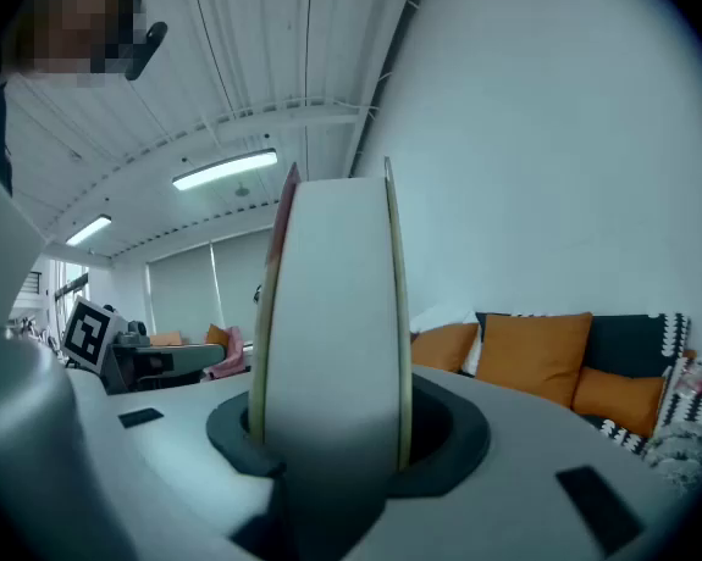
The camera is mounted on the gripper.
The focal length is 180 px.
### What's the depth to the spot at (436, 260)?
1.38m

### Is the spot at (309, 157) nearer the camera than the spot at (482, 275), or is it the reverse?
the spot at (482, 275)

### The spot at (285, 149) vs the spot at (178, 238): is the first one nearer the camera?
yes

